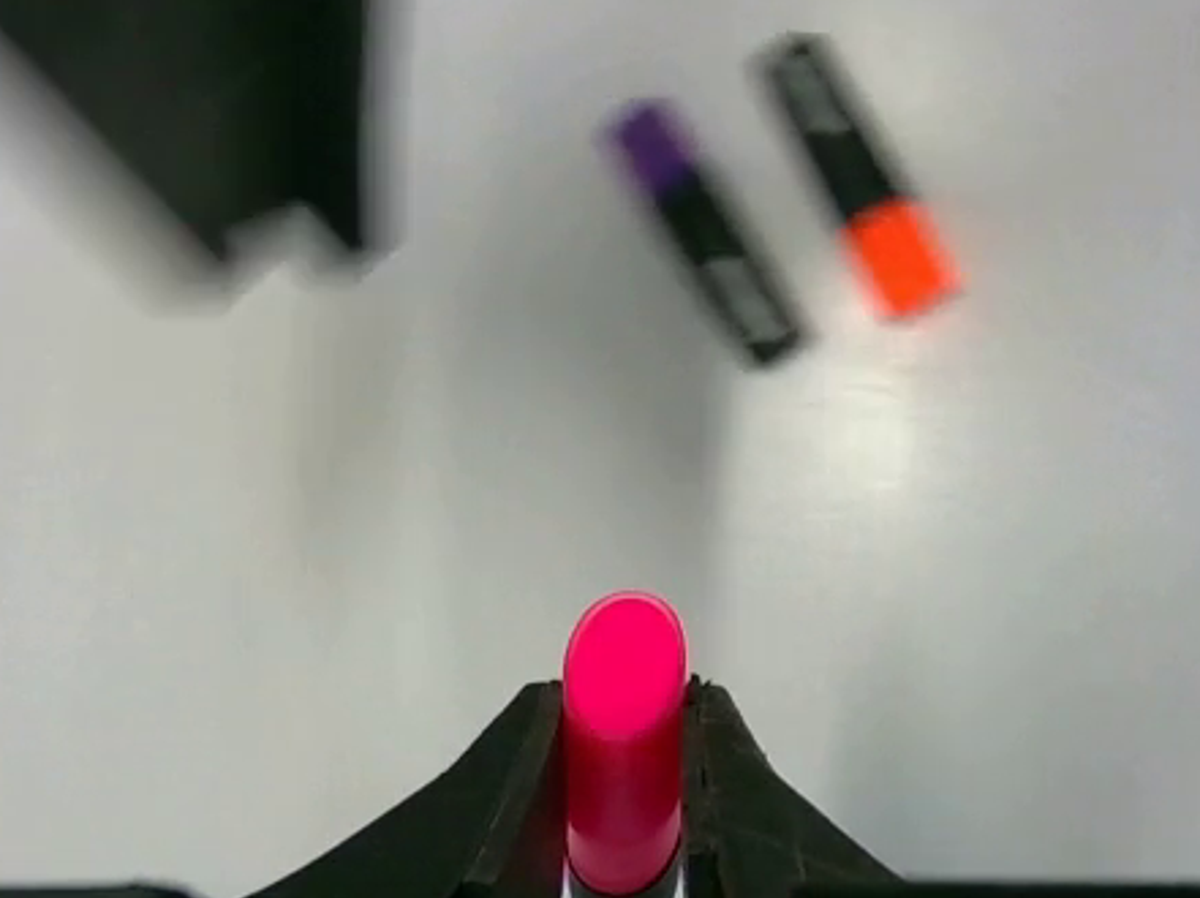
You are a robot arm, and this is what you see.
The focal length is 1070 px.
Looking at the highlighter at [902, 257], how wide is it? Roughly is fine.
24 mm
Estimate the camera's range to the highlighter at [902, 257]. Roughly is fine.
364 mm
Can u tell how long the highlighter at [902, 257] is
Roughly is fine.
109 mm
